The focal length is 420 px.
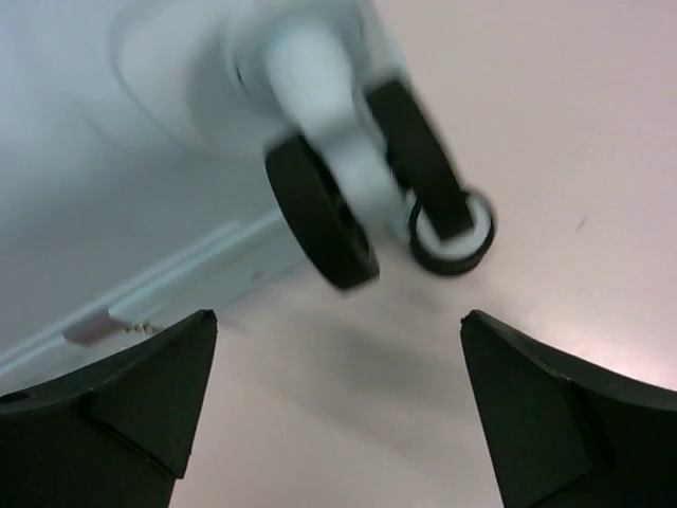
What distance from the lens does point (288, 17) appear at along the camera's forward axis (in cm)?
12.6

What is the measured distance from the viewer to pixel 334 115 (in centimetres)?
12.6

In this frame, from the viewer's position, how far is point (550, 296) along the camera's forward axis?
27.6 cm

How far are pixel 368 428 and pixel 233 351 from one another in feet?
0.42

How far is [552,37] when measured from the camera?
0.995 ft

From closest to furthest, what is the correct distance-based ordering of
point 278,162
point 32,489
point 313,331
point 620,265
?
point 32,489
point 278,162
point 620,265
point 313,331

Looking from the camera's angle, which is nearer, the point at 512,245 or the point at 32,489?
the point at 32,489

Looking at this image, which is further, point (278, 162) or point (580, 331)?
point (580, 331)

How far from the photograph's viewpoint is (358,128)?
129 millimetres

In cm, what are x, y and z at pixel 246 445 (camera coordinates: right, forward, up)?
(-7.8, 32.6, -14.7)

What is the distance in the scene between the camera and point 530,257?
0.931ft

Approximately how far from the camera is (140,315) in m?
0.25

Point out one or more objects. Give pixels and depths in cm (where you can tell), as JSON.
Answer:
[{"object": "shell", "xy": [105, 159]}, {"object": "wheels", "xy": [324, 217], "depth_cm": 12.6}, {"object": "white hub", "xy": [462, 248], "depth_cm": 27.3}]

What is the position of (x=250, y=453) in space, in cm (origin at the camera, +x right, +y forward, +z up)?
(-7.5, 32.5, -15.2)

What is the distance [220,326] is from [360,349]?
0.407ft

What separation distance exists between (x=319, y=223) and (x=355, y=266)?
0.02 meters

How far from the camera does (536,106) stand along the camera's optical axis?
299 millimetres

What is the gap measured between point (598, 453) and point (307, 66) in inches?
4.75
